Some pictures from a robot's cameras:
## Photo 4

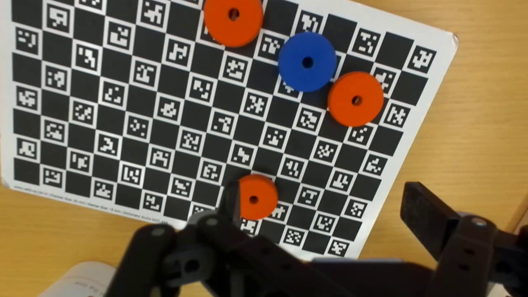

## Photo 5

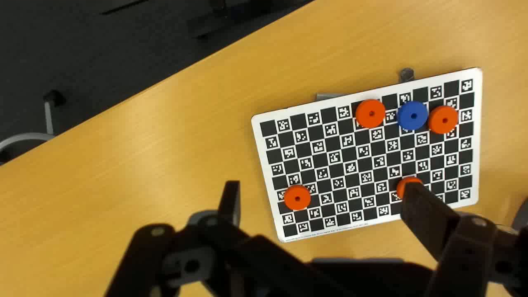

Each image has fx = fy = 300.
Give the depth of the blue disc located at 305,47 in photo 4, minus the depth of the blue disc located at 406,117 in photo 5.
-19.3 cm

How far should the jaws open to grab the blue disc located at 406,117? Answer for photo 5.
3.8 cm

